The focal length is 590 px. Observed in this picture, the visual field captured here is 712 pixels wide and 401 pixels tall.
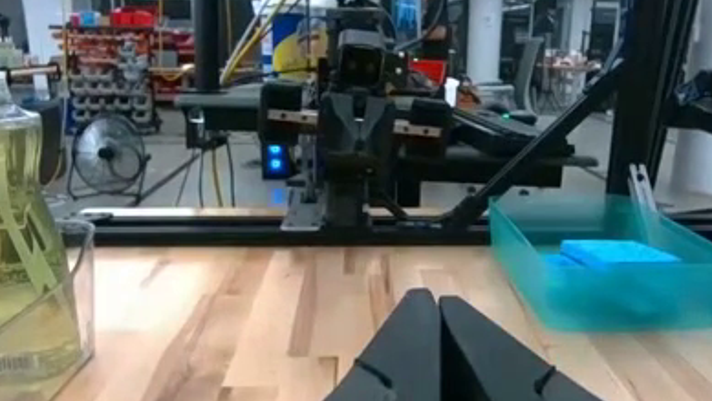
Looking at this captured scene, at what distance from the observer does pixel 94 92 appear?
3.49m

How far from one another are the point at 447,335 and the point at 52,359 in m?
0.38

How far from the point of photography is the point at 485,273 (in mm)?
530

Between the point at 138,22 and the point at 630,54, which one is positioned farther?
the point at 138,22

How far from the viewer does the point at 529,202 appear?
633 mm

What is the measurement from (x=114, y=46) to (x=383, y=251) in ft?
10.87

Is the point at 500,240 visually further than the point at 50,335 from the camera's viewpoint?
Yes

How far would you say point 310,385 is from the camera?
0.38 meters

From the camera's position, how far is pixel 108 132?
131.08 inches

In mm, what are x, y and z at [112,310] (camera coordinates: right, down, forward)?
(-189, 86, 470)

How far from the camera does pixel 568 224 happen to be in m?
0.63

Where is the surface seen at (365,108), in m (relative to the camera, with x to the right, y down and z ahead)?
(0.010, -0.088, 0.572)

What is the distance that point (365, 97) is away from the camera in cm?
56.9

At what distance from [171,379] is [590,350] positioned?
0.934 ft

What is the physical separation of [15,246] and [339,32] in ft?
1.02

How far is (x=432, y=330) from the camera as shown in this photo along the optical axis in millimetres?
86

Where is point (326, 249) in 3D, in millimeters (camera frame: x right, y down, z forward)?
(-28, 49, 588)

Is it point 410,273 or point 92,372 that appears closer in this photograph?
point 92,372

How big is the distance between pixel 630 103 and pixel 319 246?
38.6 cm

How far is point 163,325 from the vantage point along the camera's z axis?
1.462 feet

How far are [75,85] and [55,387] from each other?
137.40 inches

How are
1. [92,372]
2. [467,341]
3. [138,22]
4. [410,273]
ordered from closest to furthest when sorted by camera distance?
[467,341], [92,372], [410,273], [138,22]

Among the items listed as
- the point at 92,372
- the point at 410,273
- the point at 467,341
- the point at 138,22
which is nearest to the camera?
the point at 467,341
